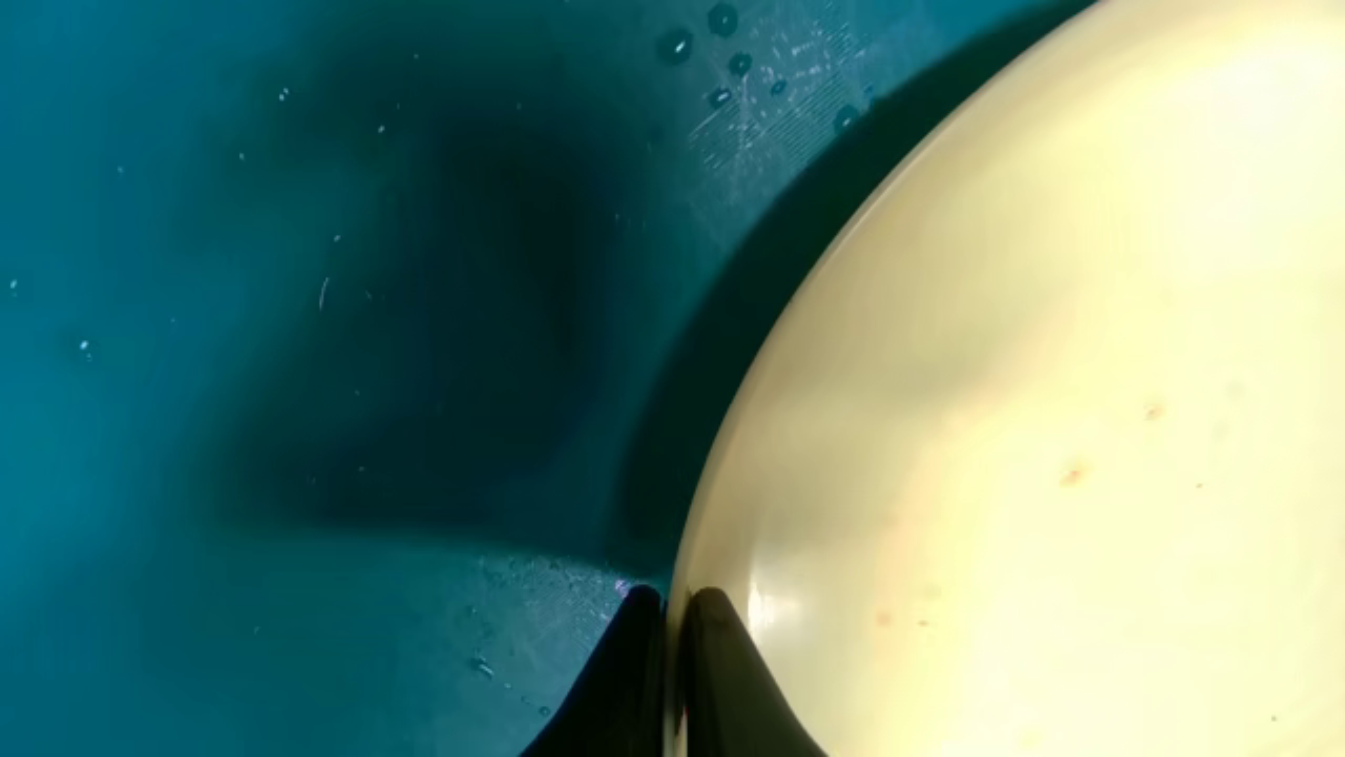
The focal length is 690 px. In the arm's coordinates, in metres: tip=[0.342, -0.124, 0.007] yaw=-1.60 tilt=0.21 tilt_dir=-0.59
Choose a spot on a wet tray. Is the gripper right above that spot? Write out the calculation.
Wet tray: pixel (316, 316)
Going straight down, the gripper lands at: (662, 584)
Offset right in the image ≈ -0.045 m
Offset up in the image ≈ 0.042 m
Image right, in the arm's axes = (cos(yaw), sin(yaw)) = (cos(-1.60), sin(-1.60)) = (-0.029, -1.000)
Image up, in the arm's axes = (-sin(yaw), cos(yaw)) = (1.000, -0.029)
Move = offset right × image right + offset up × image up = -0.045 × (-0.029, -1.000) + 0.042 × (1.000, -0.029) = (0.043, 0.044) m
Target = tip + move = (0.342, -0.124) + (0.043, 0.044) = (0.385, -0.080) m
Length of the move = √(0.043² + 0.044²) = 0.062 m
Lined up (within 0.02 m)? 0.062 ≥ 0.02, so no
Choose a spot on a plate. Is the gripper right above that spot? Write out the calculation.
Plate: pixel (1051, 421)
Going straight down, the gripper lands at: (662, 584)
Offset right in the image ≈ 0.060 m
Offset up in the image ≈ 0.024 m
Image right, in the arm's axes = (cos(yaw), sin(yaw)) = (cos(-1.60), sin(-1.60)) = (-0.029, -1.000)
Image up, in the arm's axes = (-sin(yaw), cos(yaw)) = (1.000, -0.029)
Move = offset right × image right + offset up × image up = 0.060 × (-0.029, -1.000) + 0.024 × (1.000, -0.029) = (0.022, -0.061) m
Target = tip + move = (0.342, -0.124) + (0.022, -0.061) = (0.364, -0.185) m
Length of the move = √(0.022² + (-0.061)²) = 0.065 m
Lined up (within 0.02 m)? 0.065 ≥ 0.02, so no
